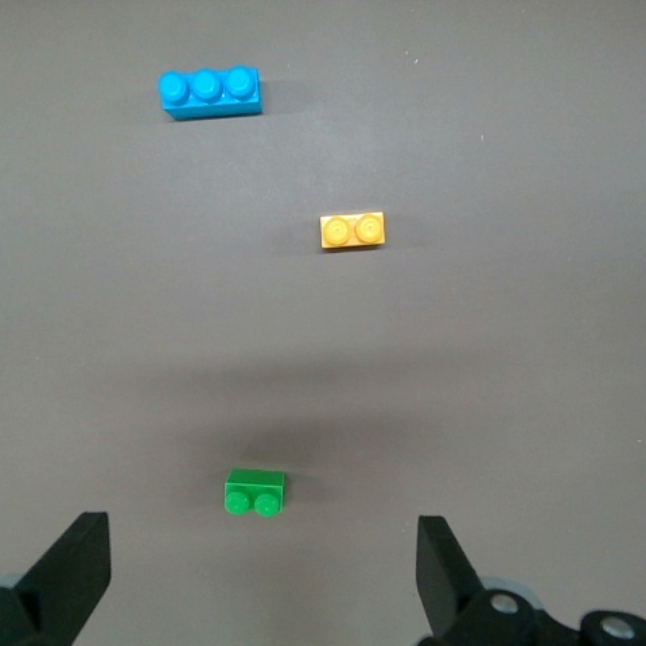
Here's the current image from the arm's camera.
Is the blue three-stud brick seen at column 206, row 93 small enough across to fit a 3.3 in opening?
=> yep
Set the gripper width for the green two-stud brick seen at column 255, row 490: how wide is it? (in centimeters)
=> roughly 4.3 cm
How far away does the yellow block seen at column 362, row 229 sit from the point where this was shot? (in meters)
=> roughly 0.515 m
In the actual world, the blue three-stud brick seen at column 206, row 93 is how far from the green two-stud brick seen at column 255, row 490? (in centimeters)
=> roughly 40.9 cm
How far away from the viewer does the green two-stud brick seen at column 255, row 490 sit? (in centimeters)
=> roughly 57.1 cm
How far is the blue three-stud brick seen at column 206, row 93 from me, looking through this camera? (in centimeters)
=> roughly 49.0 cm
